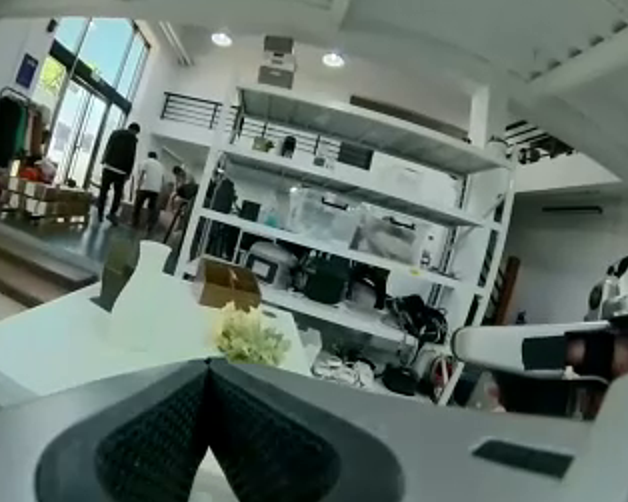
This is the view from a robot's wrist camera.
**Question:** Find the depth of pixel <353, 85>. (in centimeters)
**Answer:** Depth: 680.6 cm.

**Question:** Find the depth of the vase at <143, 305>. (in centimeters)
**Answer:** Depth: 47.2 cm.

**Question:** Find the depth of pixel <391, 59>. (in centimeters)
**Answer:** Depth: 229.2 cm.

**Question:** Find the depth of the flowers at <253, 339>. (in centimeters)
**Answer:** Depth: 60.3 cm.

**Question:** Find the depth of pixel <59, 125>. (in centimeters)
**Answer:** Depth: 346.6 cm.

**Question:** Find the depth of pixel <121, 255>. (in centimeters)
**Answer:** Depth: 60.2 cm.

